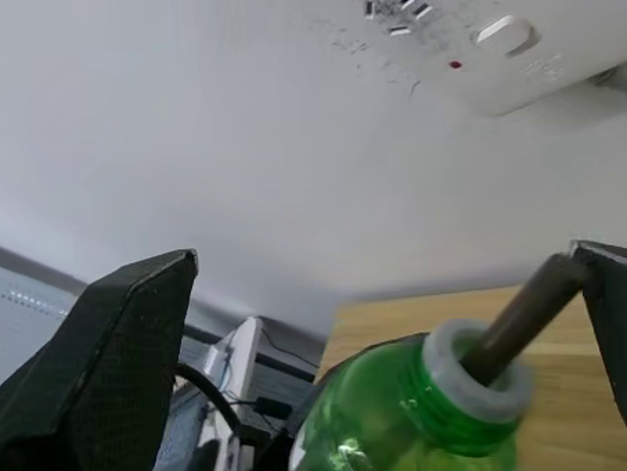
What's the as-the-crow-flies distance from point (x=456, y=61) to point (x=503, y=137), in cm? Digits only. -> 8.7
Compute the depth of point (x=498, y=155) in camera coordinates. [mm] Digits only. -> 297
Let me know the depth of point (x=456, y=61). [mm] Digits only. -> 207
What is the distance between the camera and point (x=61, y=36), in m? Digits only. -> 0.349
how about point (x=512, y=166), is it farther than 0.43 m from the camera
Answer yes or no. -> No
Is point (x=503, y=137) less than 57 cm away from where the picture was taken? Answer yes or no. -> Yes
